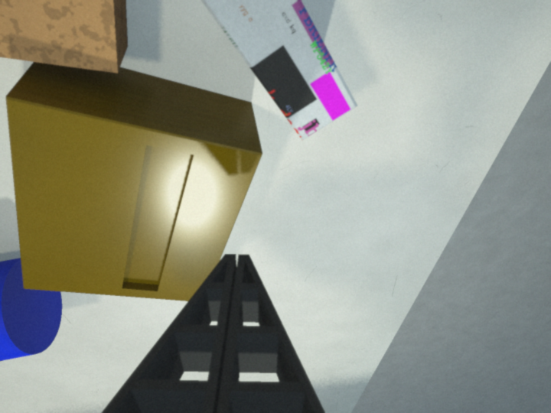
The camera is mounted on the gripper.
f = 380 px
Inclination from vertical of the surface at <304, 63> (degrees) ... 90 degrees
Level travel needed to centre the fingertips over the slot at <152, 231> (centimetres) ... 3.0 cm
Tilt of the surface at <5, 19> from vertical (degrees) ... 90 degrees
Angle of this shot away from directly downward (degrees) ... 43 degrees
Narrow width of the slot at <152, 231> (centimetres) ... 1.4 cm
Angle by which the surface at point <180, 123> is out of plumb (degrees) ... 0 degrees
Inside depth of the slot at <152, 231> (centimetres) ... 0.4 cm
